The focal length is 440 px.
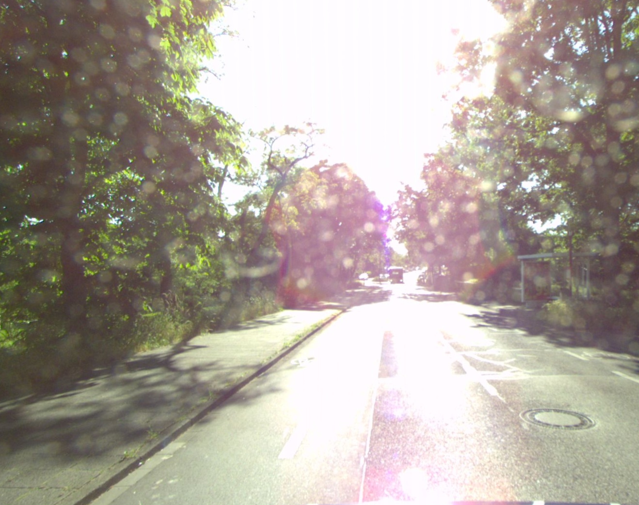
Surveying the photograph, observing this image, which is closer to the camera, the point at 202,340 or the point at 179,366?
the point at 179,366

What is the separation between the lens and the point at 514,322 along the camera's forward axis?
14382mm

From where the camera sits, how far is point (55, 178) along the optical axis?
824cm

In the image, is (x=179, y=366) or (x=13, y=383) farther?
(x=179, y=366)

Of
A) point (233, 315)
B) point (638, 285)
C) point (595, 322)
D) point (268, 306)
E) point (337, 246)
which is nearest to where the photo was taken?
point (595, 322)

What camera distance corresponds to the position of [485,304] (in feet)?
72.7

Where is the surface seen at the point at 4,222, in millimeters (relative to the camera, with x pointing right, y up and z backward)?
(-4535, 405, -7426)

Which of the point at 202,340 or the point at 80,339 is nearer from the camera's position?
the point at 80,339

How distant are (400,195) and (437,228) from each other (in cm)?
590

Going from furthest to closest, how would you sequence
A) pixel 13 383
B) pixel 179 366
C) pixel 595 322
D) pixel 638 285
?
1. pixel 638 285
2. pixel 595 322
3. pixel 179 366
4. pixel 13 383

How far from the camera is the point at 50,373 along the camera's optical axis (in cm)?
730

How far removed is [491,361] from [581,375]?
1.70 metres

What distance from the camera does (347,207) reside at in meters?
43.0

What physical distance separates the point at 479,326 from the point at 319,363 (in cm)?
699

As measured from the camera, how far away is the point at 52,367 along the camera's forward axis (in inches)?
299

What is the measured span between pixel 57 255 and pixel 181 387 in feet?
20.3

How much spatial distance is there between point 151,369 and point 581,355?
27.6 feet

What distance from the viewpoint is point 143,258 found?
1207 centimetres

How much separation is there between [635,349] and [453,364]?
14.8 feet

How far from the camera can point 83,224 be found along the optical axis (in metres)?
11.9

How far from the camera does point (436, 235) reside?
48.0m

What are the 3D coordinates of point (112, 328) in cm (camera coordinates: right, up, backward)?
(-467, -181, -1111)

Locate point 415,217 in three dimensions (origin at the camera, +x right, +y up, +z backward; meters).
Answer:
(11.18, 3.95, -49.20)
